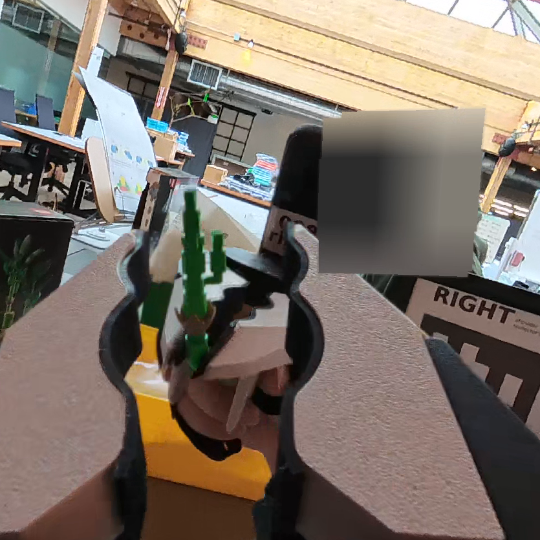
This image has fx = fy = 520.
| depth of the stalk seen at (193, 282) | 6.5 in. |
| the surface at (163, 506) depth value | 21.3 in. |
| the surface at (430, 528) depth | 2.6 in. |
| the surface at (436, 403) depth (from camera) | 3.3 in. |
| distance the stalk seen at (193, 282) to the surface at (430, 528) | 4.5 in. |
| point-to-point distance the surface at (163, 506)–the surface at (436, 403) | 21.0 in. |
